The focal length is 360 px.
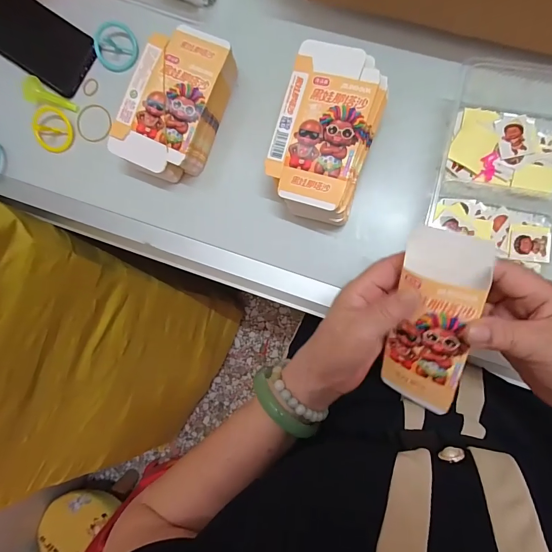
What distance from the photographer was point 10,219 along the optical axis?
450mm

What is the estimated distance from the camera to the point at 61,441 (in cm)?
66.4

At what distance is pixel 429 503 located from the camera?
0.20 meters

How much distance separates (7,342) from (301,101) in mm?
473

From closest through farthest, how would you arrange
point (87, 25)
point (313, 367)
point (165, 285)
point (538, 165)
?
point (313, 367), point (538, 165), point (87, 25), point (165, 285)

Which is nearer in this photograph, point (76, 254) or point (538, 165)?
point (538, 165)

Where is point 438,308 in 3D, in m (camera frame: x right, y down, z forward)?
(0.123, 0.025, 0.264)

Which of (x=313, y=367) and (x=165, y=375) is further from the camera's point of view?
(x=165, y=375)

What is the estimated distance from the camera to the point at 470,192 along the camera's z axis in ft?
1.19

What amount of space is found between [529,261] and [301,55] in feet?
1.00

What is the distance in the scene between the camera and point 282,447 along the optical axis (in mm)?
313

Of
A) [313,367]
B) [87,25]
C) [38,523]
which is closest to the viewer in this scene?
[313,367]

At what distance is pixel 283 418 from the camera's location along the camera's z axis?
30.7 cm

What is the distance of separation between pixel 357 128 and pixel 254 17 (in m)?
0.22

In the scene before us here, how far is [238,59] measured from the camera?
17.50 inches

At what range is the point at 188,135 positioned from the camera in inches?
14.92

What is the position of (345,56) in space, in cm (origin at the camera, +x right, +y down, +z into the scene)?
(6.4, -20.1, 33.9)

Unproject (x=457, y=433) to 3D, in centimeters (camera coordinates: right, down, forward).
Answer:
(15.5, 13.5, 29.5)

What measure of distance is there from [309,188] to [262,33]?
22.6 cm

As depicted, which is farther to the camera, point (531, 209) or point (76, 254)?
point (76, 254)

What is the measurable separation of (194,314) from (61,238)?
1.253ft

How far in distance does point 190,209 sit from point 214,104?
0.14 m

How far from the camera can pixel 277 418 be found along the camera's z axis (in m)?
0.31
